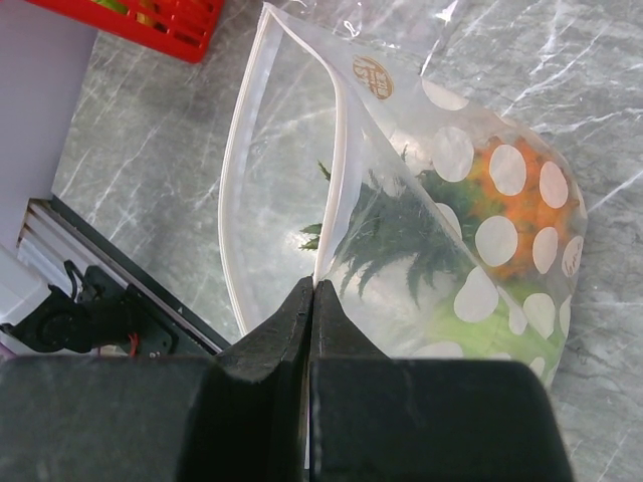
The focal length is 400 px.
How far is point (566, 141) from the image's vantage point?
31.7 centimetres

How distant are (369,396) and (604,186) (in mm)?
350

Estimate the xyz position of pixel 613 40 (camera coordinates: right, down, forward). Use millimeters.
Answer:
(221, -154, 303)

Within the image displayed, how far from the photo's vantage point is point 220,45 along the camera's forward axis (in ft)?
1.572

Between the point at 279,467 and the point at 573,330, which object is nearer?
the point at 279,467

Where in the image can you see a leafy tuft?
(402, 241)

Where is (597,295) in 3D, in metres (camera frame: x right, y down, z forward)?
(0.211, 0.045, 0.308)

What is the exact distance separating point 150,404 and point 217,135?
487 millimetres

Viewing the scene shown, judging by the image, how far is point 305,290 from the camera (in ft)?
0.423

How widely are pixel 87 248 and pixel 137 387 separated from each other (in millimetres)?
666

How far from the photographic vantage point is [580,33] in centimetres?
31.3

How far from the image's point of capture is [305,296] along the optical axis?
12.2 cm

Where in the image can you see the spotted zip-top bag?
(291, 191)

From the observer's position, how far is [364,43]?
1.297 ft

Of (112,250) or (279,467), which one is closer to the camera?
(279,467)

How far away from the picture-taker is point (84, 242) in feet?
1.978

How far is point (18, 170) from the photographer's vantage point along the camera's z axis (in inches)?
24.62

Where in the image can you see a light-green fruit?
(472, 331)

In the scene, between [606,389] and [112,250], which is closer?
[606,389]

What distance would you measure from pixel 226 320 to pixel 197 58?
32.1 centimetres
